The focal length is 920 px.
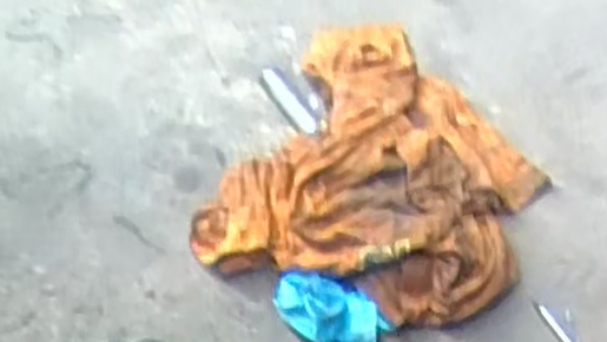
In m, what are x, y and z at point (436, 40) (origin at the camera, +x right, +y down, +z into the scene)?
(0.159, -0.155, 1.097)

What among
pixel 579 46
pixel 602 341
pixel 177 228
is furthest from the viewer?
pixel 579 46

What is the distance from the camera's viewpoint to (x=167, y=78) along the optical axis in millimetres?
1045

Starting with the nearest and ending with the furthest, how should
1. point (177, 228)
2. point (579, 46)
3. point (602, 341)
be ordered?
point (602, 341) → point (177, 228) → point (579, 46)

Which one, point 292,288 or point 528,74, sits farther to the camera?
point 528,74

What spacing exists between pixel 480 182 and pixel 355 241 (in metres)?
0.154

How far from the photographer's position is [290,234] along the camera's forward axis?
2.873 feet

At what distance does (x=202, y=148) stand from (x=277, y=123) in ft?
0.273

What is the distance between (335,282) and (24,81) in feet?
1.413

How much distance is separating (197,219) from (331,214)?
0.144 metres

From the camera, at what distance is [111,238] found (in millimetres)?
933

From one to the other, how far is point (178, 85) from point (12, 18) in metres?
0.209

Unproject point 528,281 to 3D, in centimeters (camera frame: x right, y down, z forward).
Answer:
(21.9, 10.7, 88.3)

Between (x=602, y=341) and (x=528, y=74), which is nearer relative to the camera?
(x=602, y=341)

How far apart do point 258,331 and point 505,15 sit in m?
0.523

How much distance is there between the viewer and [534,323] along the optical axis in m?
0.862

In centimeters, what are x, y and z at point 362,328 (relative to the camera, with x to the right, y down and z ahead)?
(5.3, 14.2, 82.6)

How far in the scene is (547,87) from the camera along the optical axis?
3.310 ft

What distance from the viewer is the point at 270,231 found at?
0.877 metres

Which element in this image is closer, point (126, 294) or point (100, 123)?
point (126, 294)

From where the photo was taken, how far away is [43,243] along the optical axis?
0.931 meters

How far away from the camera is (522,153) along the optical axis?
3.153 ft

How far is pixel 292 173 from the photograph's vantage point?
0.895 m
